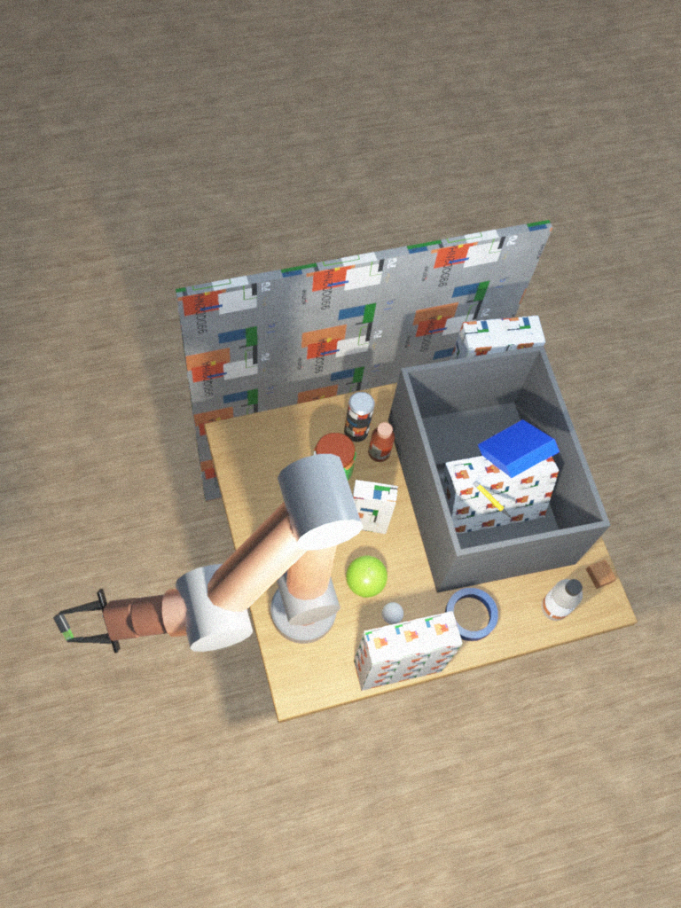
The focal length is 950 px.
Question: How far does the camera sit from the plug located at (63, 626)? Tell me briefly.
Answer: 1.5m or so.

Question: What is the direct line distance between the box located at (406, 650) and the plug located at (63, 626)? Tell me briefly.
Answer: I get 0.6m.

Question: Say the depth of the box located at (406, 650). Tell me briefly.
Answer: 1.6m from the camera.

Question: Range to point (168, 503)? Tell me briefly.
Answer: Approximately 2.6m.

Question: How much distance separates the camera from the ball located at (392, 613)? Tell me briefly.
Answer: 1.8m or so.

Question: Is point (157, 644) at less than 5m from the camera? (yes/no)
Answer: yes

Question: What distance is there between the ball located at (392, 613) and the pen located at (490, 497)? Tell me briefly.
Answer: roughly 0.3m

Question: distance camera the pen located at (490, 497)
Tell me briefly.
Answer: Maybe 1.8m.

